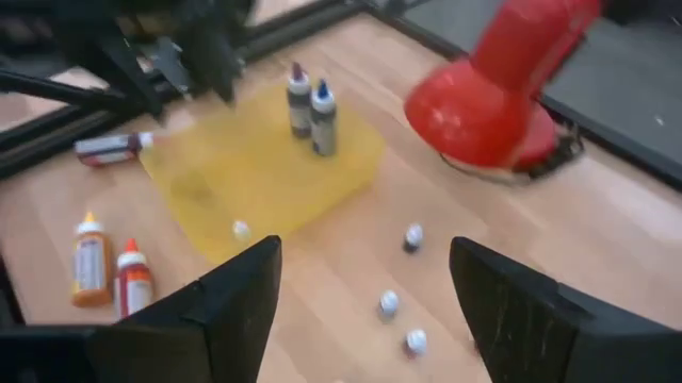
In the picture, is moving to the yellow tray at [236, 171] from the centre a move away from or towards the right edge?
away from
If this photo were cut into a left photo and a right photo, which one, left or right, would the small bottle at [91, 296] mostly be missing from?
right
